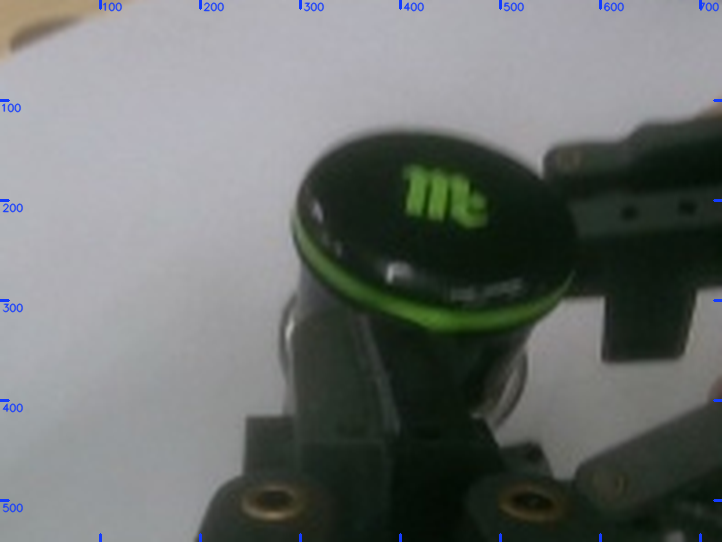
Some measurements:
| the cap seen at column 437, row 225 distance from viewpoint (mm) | 97 |
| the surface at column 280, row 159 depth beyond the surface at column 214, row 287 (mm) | 53 |
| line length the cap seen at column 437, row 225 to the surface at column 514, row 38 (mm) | 322 |
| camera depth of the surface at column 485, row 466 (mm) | 77 |
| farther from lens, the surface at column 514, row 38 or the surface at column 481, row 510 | surface at column 514, row 38 |
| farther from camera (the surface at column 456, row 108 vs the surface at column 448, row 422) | surface at column 456, row 108 |
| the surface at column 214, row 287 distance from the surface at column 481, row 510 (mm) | 191 |
